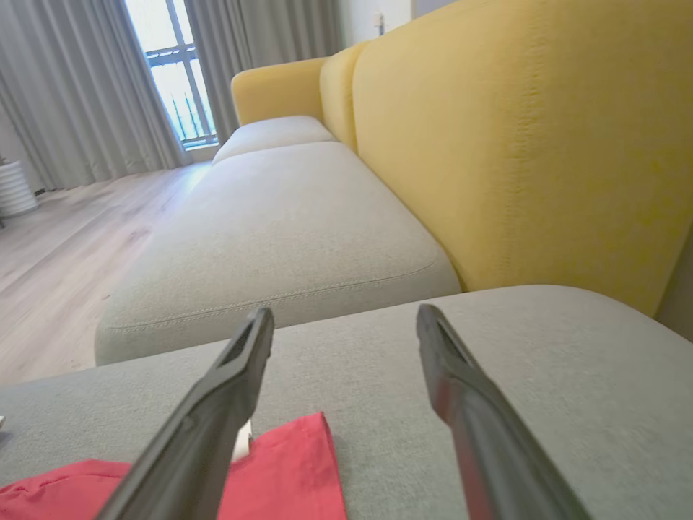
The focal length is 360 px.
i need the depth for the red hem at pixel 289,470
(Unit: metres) 0.204
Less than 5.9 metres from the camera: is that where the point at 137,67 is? Yes.
